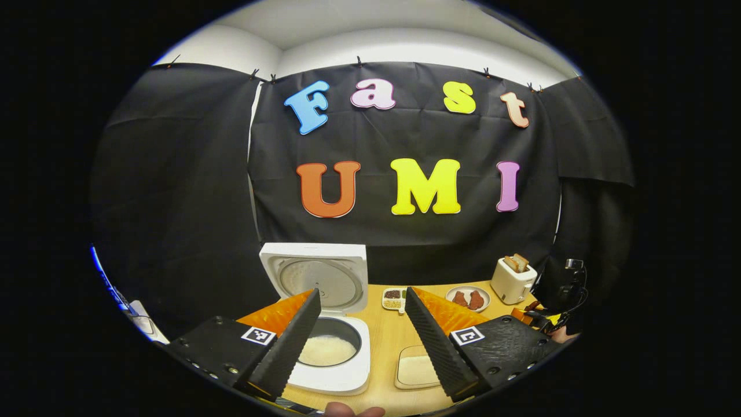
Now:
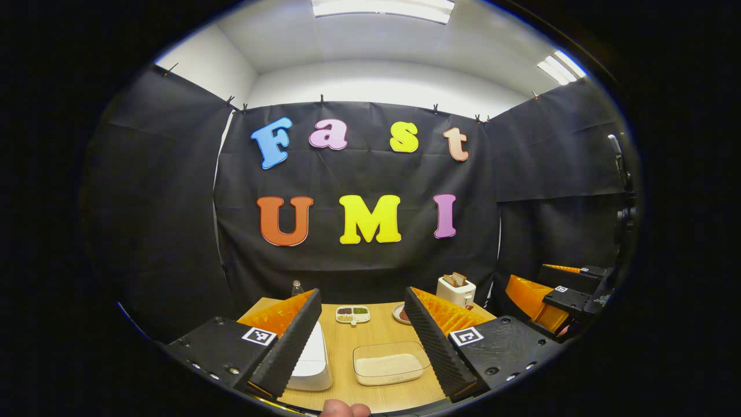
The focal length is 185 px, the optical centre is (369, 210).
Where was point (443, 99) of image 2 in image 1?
[492, 65]
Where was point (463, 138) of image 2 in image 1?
[521, 103]
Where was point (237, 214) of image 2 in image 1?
[275, 185]
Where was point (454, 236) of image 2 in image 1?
[516, 210]
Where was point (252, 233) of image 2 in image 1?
[292, 204]
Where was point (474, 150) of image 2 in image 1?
[533, 118]
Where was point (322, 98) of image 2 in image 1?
[359, 60]
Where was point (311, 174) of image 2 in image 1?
[356, 137]
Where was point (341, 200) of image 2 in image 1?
[393, 164]
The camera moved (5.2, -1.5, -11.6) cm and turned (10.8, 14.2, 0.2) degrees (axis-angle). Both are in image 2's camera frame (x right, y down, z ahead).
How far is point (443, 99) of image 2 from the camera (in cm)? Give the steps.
Match in image 1: (492, 65)
Lens distortion: too large to triangulate
Estimated depth ≈ 109.8 cm
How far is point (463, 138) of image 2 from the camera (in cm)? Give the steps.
Match in image 1: (521, 103)
Lens distortion: too large to triangulate
Estimated depth ≈ 100.3 cm
